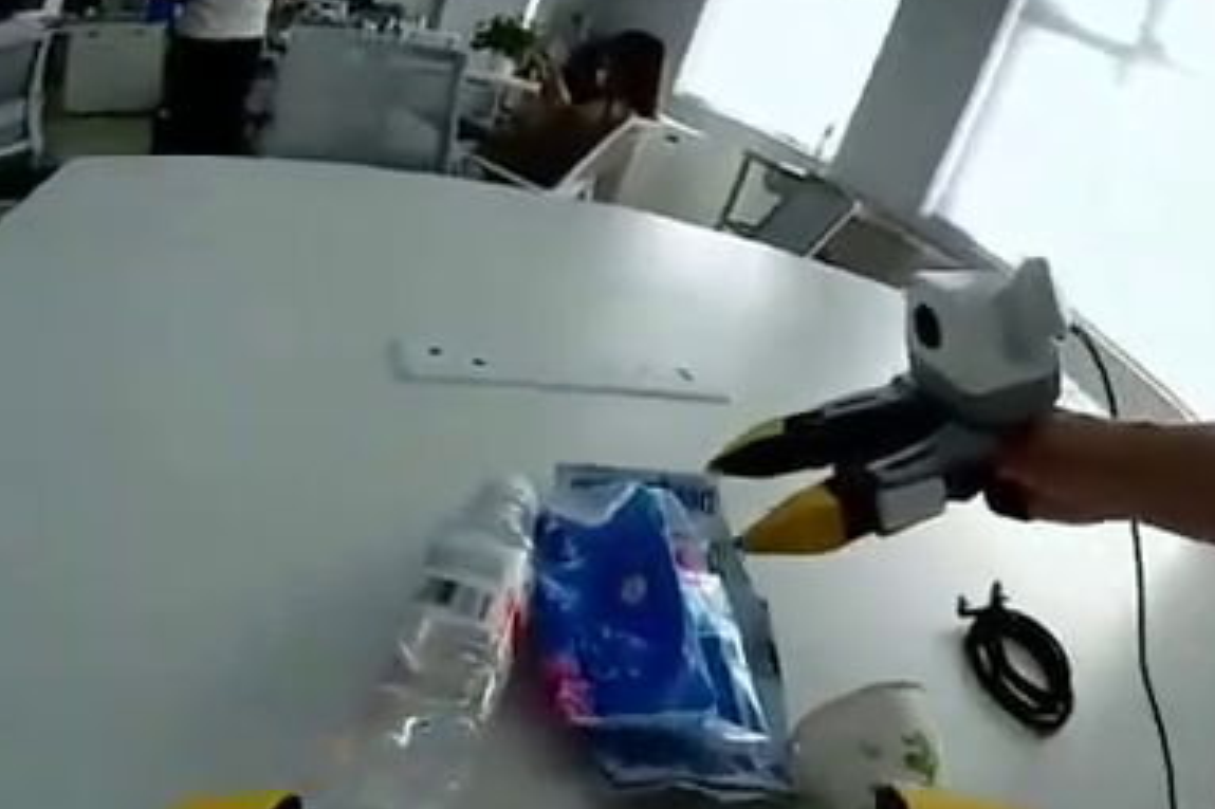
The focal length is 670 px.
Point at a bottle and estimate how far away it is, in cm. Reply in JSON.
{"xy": [439, 655], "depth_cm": 23.3}
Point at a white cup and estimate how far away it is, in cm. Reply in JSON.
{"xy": [864, 762], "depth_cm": 25.5}
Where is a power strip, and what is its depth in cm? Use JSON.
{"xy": [553, 369], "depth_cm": 53.3}
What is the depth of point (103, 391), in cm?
34.4
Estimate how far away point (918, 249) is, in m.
2.158
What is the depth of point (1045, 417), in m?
0.284
